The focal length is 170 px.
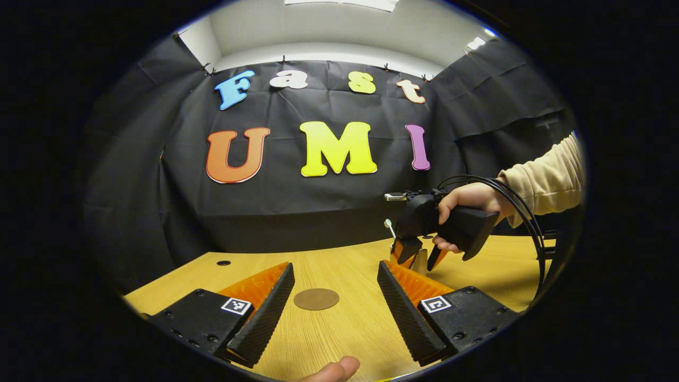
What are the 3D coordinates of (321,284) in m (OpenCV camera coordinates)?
(-0.036, 0.233, 0.343)

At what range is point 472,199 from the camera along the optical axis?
202 mm

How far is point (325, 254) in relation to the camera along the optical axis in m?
0.572

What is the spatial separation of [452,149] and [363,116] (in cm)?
62.3

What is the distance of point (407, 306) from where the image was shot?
0.073 meters

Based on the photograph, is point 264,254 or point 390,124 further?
point 390,124

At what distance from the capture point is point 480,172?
29.01 inches

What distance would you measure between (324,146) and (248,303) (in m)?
0.708

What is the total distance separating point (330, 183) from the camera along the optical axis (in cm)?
69.2

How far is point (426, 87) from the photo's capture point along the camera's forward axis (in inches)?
36.56

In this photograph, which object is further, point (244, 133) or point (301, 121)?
point (301, 121)

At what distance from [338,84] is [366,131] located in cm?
39.5

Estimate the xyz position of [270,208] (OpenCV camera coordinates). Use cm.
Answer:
(-25.2, 5.7, 60.8)

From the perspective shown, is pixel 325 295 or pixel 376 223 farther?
pixel 376 223

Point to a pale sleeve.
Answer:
(546, 181)

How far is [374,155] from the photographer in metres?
0.772

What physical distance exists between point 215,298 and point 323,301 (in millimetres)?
262

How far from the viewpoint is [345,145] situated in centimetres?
73.3
